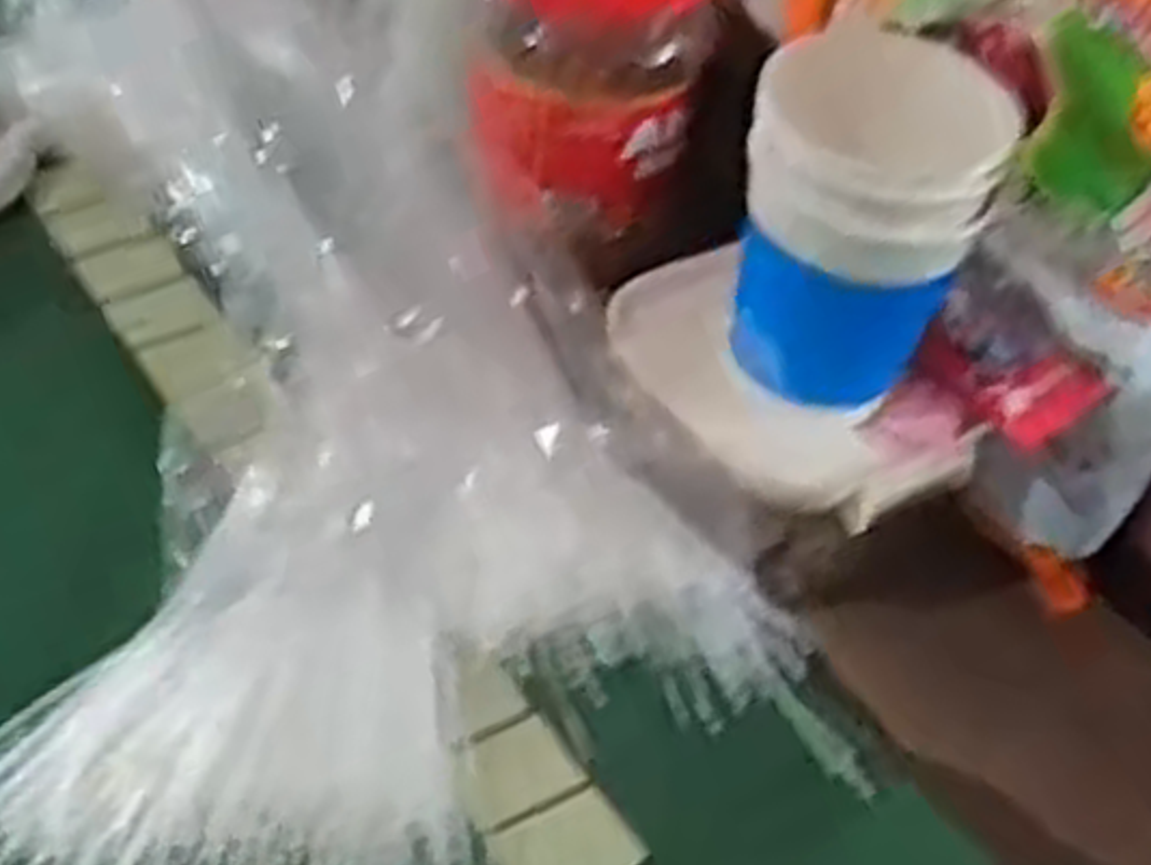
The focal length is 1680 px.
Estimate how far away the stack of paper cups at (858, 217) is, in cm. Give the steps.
Edge pixels: (922, 37), (764, 392)
True size ~ 11.5 cm
Size in pixels = sqrt((922 - 764)**2 + (392 - 37)**2) = 389 px
Distance from the camera = focal length * true size / size in pixels = 1680 * 11.5 / 389 = 49.7 cm
